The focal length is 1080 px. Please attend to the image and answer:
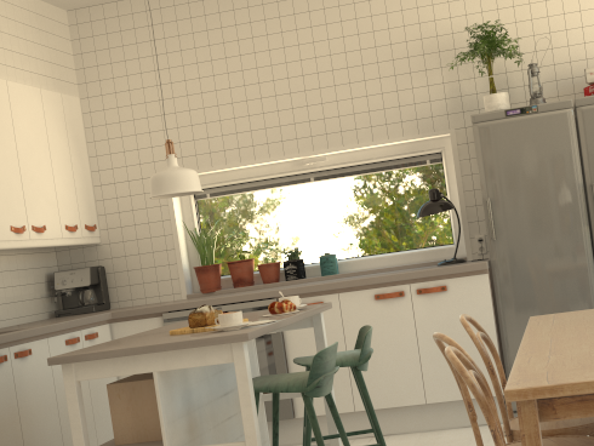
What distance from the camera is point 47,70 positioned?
679 cm

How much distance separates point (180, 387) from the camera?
4.24 metres

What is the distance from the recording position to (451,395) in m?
6.03

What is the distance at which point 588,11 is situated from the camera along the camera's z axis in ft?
20.9

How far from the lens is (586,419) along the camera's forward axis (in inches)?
142

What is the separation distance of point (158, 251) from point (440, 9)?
2.36 metres

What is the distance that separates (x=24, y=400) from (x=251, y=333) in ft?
6.52

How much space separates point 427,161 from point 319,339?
6.63 feet

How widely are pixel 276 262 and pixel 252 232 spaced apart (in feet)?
1.07

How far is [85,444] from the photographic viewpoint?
410 cm

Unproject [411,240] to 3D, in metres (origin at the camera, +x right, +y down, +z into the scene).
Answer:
(0.73, 0.11, 6.82)

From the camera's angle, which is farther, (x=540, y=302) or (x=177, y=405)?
(x=540, y=302)

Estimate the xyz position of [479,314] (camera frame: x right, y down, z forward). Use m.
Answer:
(1.03, 0.52, 5.99)

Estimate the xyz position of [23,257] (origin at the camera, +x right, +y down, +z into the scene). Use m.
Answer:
(-1.70, 0.22, 6.80)

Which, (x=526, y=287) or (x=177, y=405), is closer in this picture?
(x=177, y=405)

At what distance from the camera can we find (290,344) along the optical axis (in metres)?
6.26

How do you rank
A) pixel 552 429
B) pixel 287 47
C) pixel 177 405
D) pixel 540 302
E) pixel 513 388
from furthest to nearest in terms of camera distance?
pixel 287 47 → pixel 540 302 → pixel 177 405 → pixel 552 429 → pixel 513 388

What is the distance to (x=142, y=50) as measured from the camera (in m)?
7.07

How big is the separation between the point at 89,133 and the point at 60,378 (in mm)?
1949

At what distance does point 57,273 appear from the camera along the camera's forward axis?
7.00m

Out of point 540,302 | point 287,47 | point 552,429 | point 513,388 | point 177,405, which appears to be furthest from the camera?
point 287,47

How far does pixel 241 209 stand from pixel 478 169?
69.1 inches

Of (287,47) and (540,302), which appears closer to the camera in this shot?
(540,302)
